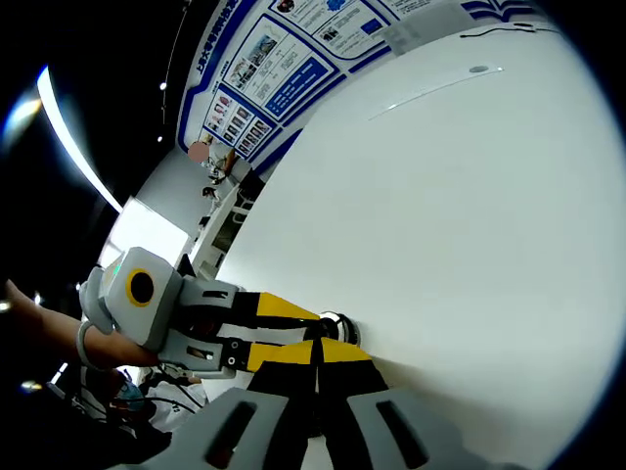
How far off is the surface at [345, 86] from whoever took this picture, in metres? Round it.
Looks like 1.69 m.
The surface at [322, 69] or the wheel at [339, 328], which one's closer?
Closer: the wheel at [339, 328]
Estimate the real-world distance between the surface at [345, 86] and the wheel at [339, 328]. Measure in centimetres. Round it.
I get 230 cm.
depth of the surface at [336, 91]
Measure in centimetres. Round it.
178 cm or so.
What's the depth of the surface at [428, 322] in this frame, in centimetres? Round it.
11 cm, roughly.
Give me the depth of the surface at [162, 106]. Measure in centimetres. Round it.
I'd estimate 214 cm.
